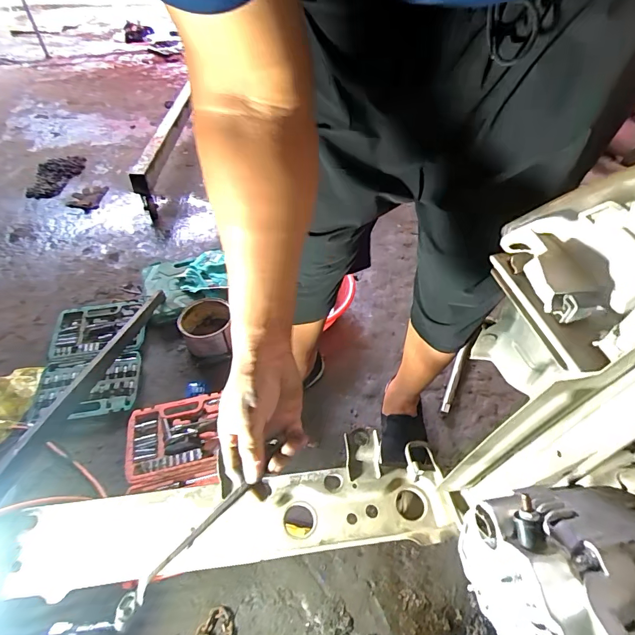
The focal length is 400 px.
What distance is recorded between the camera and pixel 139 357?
109.7 cm

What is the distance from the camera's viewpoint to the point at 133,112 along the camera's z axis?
236.9cm

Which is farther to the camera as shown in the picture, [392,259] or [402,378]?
[392,259]

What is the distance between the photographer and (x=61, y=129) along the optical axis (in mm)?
2090

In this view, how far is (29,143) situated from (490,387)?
7.737ft

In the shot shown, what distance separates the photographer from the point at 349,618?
28.61 inches

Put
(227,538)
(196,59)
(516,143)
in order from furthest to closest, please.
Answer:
(227,538) → (516,143) → (196,59)

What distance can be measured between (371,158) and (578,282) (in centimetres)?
31.2

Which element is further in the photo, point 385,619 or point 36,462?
point 36,462

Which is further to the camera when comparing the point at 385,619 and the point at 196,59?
the point at 385,619

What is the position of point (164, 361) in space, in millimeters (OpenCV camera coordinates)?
(-425, 122, 1104)

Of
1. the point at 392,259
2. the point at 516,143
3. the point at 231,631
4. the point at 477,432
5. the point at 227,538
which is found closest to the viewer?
the point at 516,143

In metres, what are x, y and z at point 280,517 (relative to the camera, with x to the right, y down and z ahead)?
(-0.051, 0.278, 0.553)

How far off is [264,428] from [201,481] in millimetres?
529

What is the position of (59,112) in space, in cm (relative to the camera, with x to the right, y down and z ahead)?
(-144.6, -114.8, 222.9)

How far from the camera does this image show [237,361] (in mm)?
428

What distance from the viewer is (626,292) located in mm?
310

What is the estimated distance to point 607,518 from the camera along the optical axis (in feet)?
0.850

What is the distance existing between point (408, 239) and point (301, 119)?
1236 millimetres

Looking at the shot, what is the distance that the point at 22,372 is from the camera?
39.26 inches

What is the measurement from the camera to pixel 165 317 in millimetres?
1127

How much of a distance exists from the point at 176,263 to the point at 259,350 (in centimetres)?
105.2

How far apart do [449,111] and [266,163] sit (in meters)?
0.232
